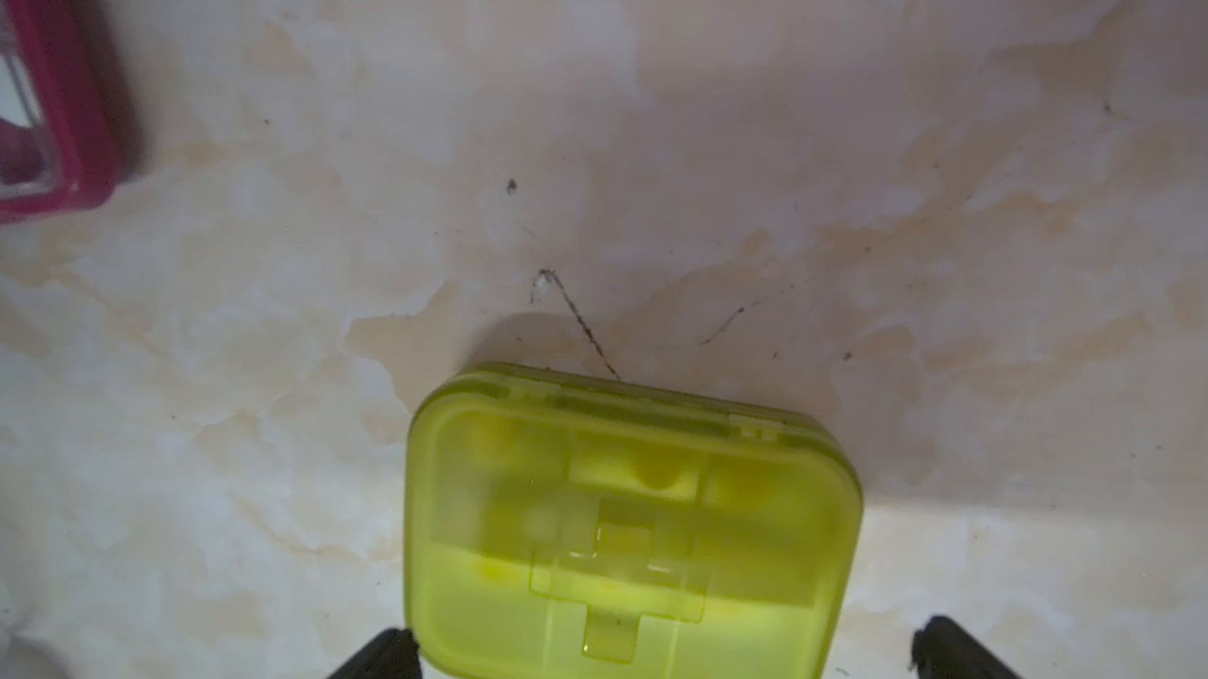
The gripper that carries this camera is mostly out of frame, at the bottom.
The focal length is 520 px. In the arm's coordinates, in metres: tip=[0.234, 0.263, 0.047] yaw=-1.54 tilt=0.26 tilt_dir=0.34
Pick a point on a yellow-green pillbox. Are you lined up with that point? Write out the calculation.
Yellow-green pillbox: pixel (635, 548)
Where the gripper would land: (682, 587)
Gap right in the image ≈ -0.011 m
Gap up in the image ≈ 0.009 m
Image right, in the arm's axes = (cos(yaw), sin(yaw)) = (cos(-1.54), sin(-1.54)) = (0.031, -1.000)
Image up, in the arm's axes = (-sin(yaw), cos(yaw)) = (1.000, 0.031)
Move = gap right × image right + gap up × image up = -0.011 × (0.031, -1.000) + 0.009 × (1.000, 0.031) = (0.009, 0.011) m
Target = tip + move = (0.234, 0.263) + (0.009, 0.011) = (0.243, 0.274) m
Length of the move = √(0.009² + 0.011²) = 0.014 m
Lined up (within 0.02 m)? 0.014 < 0.02, so yes
